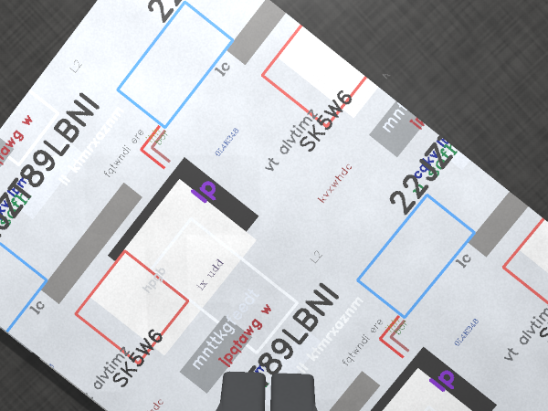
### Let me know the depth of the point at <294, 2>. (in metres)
About 0.232 metres from the camera.

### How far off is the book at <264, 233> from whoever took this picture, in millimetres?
225 millimetres, roughly.

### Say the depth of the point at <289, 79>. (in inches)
8.7 inches.

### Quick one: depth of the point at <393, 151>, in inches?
It's about 8.8 inches away.

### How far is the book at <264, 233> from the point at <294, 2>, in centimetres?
The distance is about 9.2 centimetres.

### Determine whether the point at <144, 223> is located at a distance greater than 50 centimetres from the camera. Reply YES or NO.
NO

